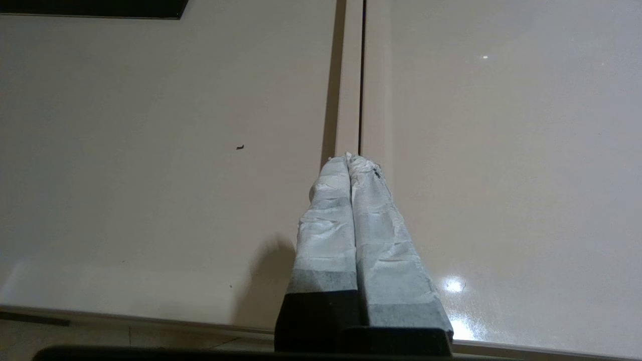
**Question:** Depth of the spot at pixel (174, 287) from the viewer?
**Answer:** The spot at pixel (174, 287) sits about 0.211 metres away.

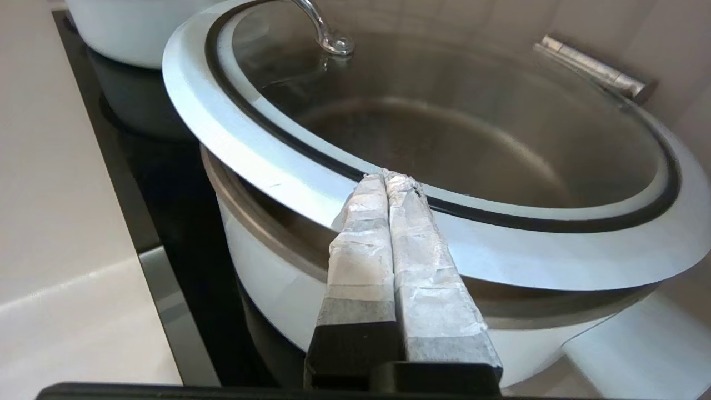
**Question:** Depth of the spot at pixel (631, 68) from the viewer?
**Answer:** The spot at pixel (631, 68) sits about 0.328 metres away.

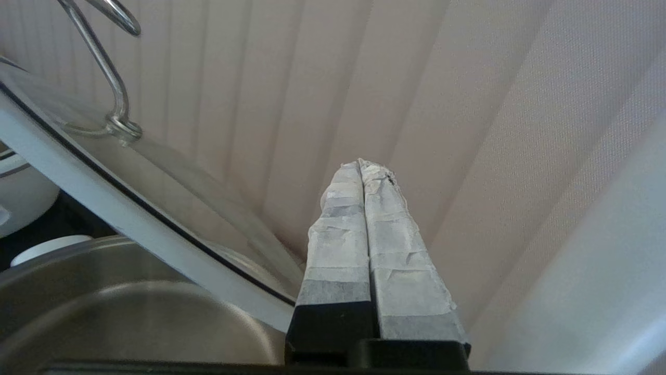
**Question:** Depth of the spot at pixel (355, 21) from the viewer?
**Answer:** The spot at pixel (355, 21) sits about 0.319 metres away.

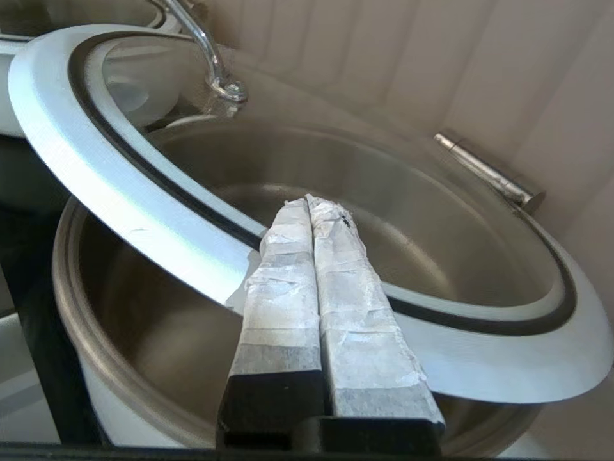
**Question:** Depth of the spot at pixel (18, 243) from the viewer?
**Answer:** The spot at pixel (18, 243) sits about 0.366 metres away.

